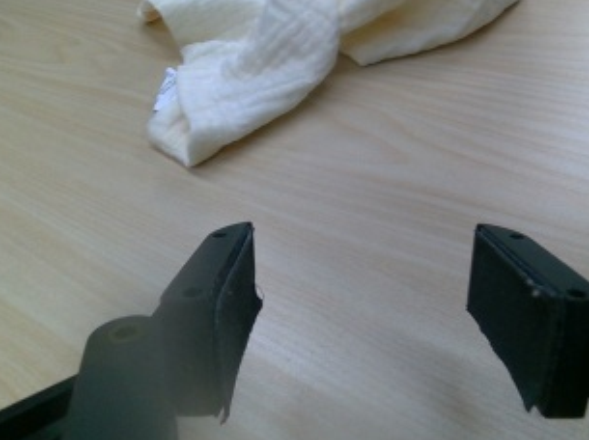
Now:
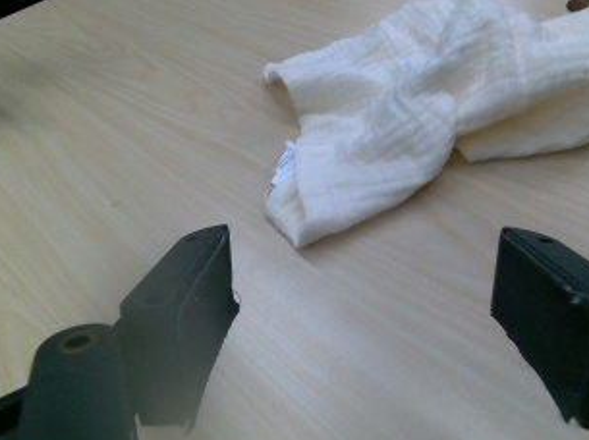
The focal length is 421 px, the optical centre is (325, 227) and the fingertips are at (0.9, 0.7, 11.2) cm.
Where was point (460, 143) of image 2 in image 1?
[348, 46]
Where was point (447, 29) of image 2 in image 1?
out of view
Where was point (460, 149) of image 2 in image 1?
[349, 54]
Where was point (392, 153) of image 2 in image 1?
[279, 58]
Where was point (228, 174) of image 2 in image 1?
[106, 113]
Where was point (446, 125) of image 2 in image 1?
[328, 20]
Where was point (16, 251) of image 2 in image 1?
out of view
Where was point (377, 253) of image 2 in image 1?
[277, 159]
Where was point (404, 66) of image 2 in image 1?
out of view
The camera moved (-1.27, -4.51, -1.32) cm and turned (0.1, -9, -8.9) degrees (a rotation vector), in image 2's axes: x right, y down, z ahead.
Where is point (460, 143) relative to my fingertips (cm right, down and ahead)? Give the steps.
In image 1: (348, 46)
Lens distortion: small
Corrected for the turn = (348, 46) rotated by (-0.1, 9, 8.9) degrees = (444, 53)
Shift in y = 53 - 143 = -90 px
Pixels from centre = 53 - 227 = -174 px
Depth = (focal length × move down - pixels from centre × move ahead) / shift = (421 × (-4.51) - (-174) × (-1.32)) / (-90) = (-1898.71 - 229.68) / (-90) = -2128.39 / (-90) = 23.6 cm
Right of the camera = (x - centre x) × depth / focal length = (460 - 325) × 23.6 / 421 = 7.6 cm
Down from the camera = (y - centre y) × depth / focal length = (143 - 227) × 23.6 / 421 = -4.7 cm
Offset = (right, down, depth) - fingertips = (7.6, -4.7, 23.6) - (0.9, 0.7, 11.2) = (6.7, -5.4, 12.4) cm
Would the fingertips close on that exact spot? no
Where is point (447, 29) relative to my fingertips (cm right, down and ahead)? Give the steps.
In image 1: out of view, so can't triangulate
Estimated depth ≈ 22.5 cm
Right of the camera = (x - centre x) × depth / focal length = (447 - 325) × 22.5 / 421 = 6.5 cm
Down from the camera = (y - centre y) × depth / focal length = (29 - 227) × 22.5 / 421 = -10.6 cm
Offset = (right, down, depth) - fingertips = (6.5, -10.6, 22.5) - (0.9, 0.7, 11.2) = (5.6, -11.3, 11.3) cm
Would the fingertips close on that exact spot? no
